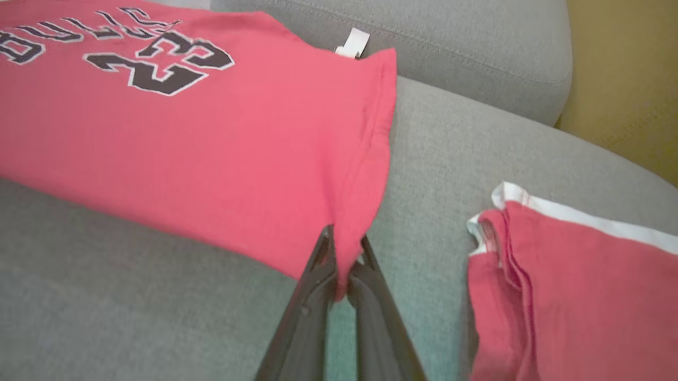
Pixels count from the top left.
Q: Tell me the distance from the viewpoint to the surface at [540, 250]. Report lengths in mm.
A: 137 mm
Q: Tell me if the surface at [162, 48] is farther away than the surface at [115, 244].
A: yes
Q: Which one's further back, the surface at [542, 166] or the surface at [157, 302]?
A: the surface at [542, 166]
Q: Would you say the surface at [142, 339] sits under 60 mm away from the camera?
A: no
